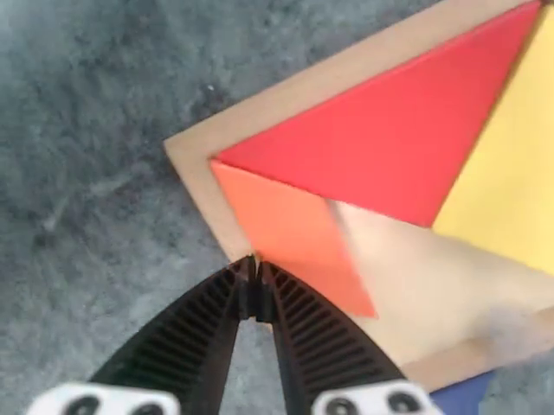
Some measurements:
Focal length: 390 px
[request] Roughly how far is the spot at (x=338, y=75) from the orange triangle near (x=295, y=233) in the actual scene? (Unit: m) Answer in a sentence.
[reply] A string stretched from the spot at (x=338, y=75) to the orange triangle near (x=295, y=233) would measure 0.049 m.
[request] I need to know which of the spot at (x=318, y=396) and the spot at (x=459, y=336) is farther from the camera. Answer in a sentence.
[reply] From the camera's viewpoint, the farther of the spot at (x=318, y=396) and the spot at (x=459, y=336) is the spot at (x=459, y=336).
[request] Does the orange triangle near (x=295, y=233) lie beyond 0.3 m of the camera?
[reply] No
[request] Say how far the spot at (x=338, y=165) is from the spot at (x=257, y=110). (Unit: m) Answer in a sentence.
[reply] Measured point to point, the spot at (x=338, y=165) and the spot at (x=257, y=110) are 0.029 m apart.
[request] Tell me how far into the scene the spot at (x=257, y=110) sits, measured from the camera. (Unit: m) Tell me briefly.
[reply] The spot at (x=257, y=110) sits 0.114 m from the camera.
